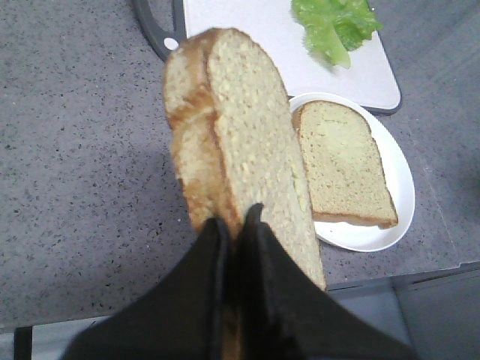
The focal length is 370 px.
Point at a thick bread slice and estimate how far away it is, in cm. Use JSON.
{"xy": [349, 191], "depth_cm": 36.5}
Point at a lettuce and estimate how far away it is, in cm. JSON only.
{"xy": [337, 25], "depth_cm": 49.7}
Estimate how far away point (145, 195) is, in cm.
30.8
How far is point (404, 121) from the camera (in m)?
0.501
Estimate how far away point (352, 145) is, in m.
0.392
